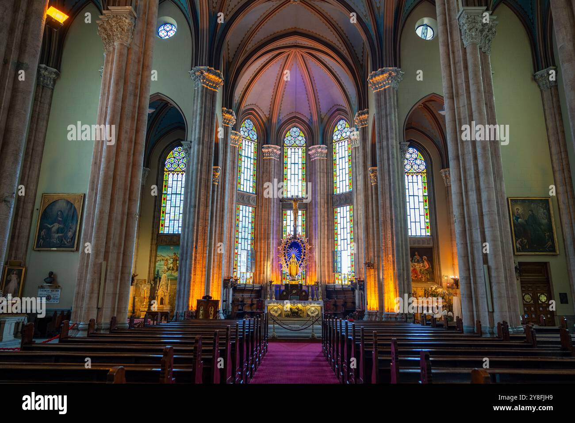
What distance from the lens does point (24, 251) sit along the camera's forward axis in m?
15.8

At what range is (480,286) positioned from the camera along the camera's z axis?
948 centimetres

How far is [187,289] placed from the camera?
18.3m

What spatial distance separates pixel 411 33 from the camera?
794 inches

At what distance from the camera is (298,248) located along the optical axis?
94.9 ft

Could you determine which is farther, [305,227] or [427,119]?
[305,227]

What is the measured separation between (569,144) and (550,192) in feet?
6.66

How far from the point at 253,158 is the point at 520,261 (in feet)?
71.4

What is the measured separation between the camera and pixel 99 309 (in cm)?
938

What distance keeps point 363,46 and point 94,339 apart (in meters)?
24.0

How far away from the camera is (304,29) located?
1053 inches

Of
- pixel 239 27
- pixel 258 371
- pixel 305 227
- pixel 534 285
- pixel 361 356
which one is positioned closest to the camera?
pixel 361 356

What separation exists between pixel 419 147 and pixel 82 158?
2204 centimetres

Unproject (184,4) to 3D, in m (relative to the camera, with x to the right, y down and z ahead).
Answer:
(-5.40, -10.86, 20.42)

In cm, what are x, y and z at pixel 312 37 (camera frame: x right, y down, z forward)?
(169, -1197, 2681)

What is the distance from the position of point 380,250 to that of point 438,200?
925cm

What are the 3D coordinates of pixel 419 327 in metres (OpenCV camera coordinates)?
(3.60, 3.15, 10.60)

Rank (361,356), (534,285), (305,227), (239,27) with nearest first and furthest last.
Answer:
(361,356)
(534,285)
(239,27)
(305,227)

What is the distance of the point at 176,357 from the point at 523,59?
18.8 meters

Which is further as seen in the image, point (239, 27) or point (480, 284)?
point (239, 27)

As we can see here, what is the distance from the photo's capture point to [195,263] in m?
18.8

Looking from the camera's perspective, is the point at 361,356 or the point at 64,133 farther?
the point at 64,133

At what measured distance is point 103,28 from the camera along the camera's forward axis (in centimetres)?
1101
